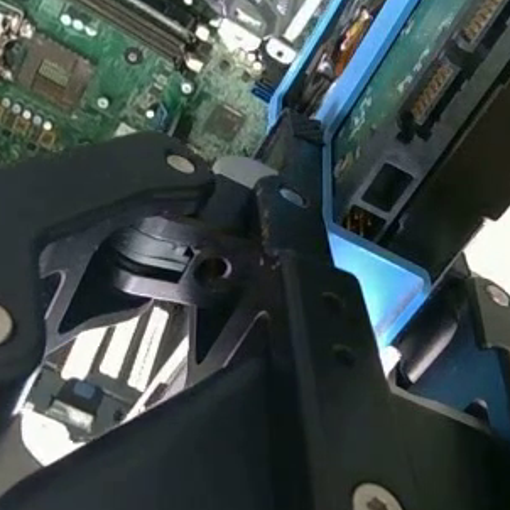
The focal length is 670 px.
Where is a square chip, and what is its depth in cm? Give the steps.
Location: (54, 73)
Endpoints: (26, 57), (85, 90)
Size in pixels = sqrt((85 - 26)^2 + (90 - 57)^2) = 68 px
Actual size ≈ 4.1 cm
Distance from the camera = focal length * actual size / size in pixels = 670 * 4.1 / 68 = 40.4 cm
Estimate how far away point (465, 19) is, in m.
0.116
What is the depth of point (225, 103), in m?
0.439
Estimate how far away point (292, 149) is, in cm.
14.5
